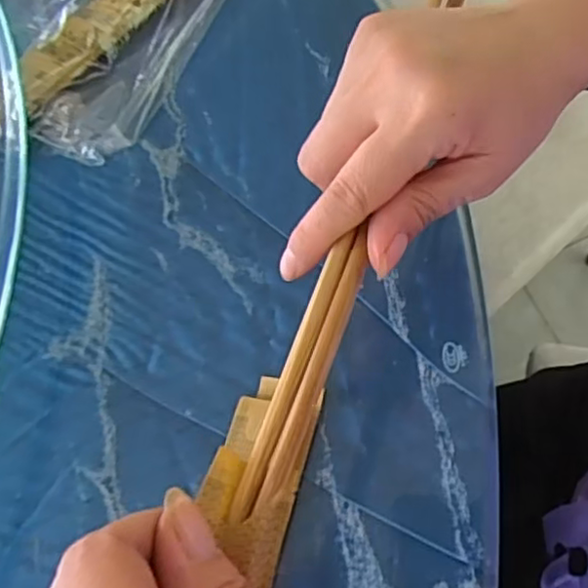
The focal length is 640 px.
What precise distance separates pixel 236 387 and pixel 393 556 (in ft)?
0.337

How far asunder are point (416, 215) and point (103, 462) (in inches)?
7.41

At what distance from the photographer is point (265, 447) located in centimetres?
20.4

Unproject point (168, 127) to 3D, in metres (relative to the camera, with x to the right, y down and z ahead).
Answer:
(-0.072, -0.103, 0.399)

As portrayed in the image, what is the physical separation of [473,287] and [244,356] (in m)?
0.118

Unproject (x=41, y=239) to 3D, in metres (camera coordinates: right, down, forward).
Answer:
(-0.130, -0.033, 0.378)

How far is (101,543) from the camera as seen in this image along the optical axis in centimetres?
17.4

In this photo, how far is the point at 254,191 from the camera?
36.6 centimetres

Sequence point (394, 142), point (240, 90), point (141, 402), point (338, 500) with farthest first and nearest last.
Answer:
point (240, 90) > point (141, 402) > point (338, 500) > point (394, 142)

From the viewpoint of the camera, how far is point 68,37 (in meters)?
0.420

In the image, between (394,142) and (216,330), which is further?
(216,330)

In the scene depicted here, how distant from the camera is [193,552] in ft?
0.600

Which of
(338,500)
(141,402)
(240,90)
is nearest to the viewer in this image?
(338,500)

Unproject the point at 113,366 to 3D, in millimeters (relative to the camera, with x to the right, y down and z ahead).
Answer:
(-81, 31, 342)

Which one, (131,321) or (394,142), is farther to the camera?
(131,321)

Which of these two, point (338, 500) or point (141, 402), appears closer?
point (338, 500)

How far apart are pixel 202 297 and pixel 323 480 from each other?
0.110m

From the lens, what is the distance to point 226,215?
36.5cm

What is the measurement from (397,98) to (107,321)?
0.680ft

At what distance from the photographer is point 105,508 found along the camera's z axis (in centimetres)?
31.5

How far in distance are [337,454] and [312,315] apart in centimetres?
10.9

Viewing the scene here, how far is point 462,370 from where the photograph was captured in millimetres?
307

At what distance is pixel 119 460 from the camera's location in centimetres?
32.3
